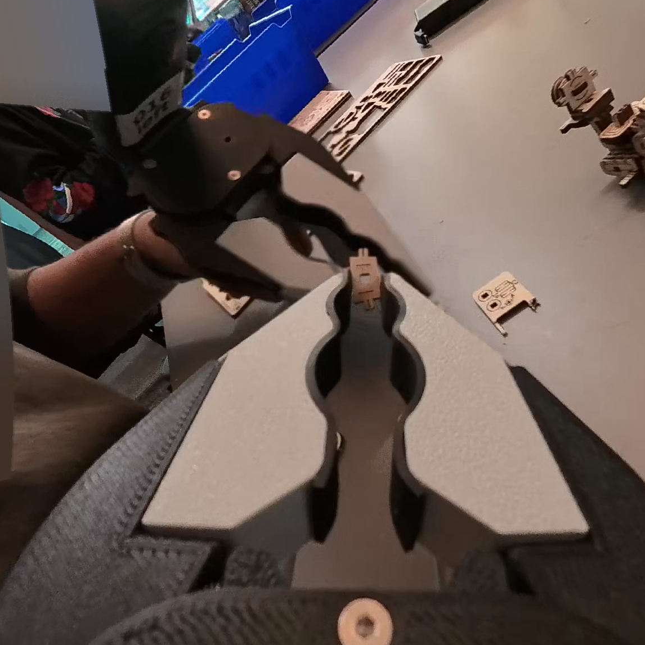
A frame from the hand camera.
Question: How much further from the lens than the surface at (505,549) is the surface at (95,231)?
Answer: 109.4 cm

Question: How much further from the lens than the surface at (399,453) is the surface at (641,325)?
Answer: 8.7 cm

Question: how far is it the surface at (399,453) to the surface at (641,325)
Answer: 14.2 cm

